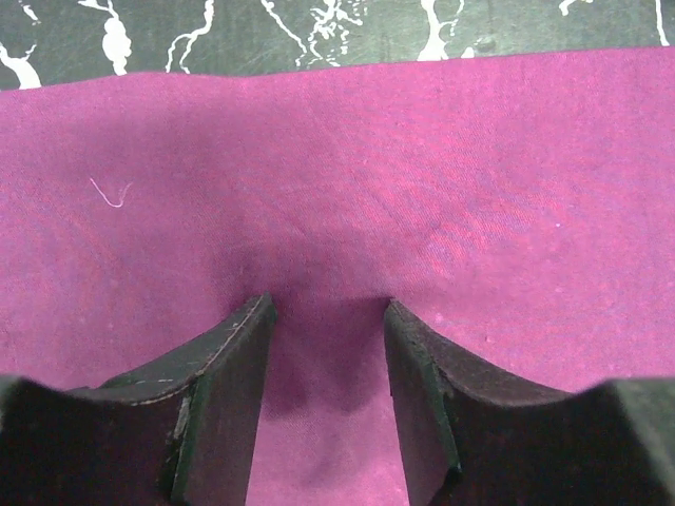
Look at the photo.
(1) Estimate the camera's range to the surface at (463, 99). I need it in inches.
Solution: approx. 5.4 in
(2) Could you work out the distance between the surface at (72, 150) and the surface at (510, 378) in inches?
Solution: approx. 5.8 in
(3) Checking: how far is the surface at (72, 150) from my camera right now in inches?
Solution: approx. 5.4 in
(4) What's the range from the camera to the surface at (139, 139) in inches?
Solution: approx. 5.4 in
(5) How far from the camera would you say the surface at (510, 378) is in inches?
Solution: approx. 3.1 in
(6) Depth of the surface at (317, 71) from the viewer in inches?
Solution: approx. 5.3 in
(7) What's the depth of the surface at (299, 333) in this frame in inches?
Solution: approx. 5.9 in
